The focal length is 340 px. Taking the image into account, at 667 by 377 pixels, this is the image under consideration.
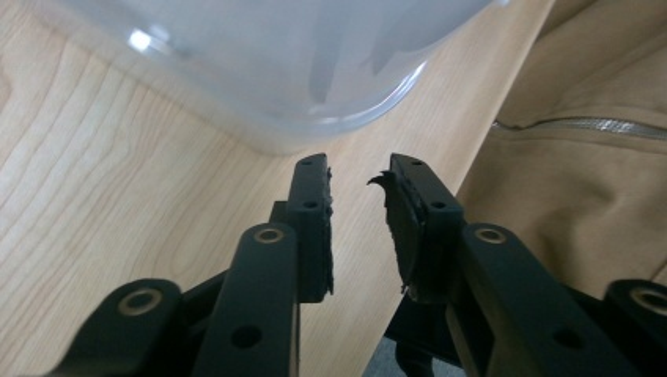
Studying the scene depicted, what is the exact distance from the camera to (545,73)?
0.851 ft

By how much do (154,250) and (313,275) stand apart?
0.143 m

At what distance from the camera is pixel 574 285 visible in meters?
0.213

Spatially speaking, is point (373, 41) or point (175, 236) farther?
point (373, 41)

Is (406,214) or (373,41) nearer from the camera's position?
(406,214)

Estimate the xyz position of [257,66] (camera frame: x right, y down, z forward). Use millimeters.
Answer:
(-45, -72, 201)

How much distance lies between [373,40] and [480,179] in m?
0.127

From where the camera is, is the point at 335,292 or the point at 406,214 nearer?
the point at 406,214

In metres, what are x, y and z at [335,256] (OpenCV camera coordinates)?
(0.001, 0.042, 0.211)

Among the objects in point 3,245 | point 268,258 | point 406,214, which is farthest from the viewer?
point 3,245

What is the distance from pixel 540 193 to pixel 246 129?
194 millimetres

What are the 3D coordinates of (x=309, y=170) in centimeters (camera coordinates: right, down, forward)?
(-0.7, -0.6, 10.2)

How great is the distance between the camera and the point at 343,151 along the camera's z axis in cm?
21.3

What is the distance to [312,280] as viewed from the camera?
0.083 m

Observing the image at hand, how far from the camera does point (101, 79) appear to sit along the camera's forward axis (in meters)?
0.183

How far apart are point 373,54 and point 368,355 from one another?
19.1cm

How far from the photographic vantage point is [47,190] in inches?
7.00

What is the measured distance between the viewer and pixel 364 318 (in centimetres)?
21.5

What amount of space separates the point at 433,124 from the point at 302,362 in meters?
0.171

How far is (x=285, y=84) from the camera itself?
0.205 meters

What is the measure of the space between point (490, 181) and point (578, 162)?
0.054 metres

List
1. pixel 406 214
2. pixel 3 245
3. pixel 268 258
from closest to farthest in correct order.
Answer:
pixel 268 258 → pixel 406 214 → pixel 3 245

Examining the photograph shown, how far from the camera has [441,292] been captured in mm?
88
